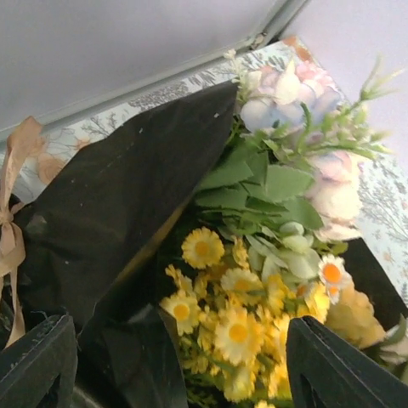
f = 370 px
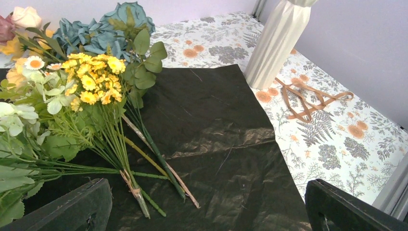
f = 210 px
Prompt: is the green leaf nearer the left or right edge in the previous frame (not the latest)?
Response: Right.

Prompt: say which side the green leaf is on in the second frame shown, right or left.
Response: Left.

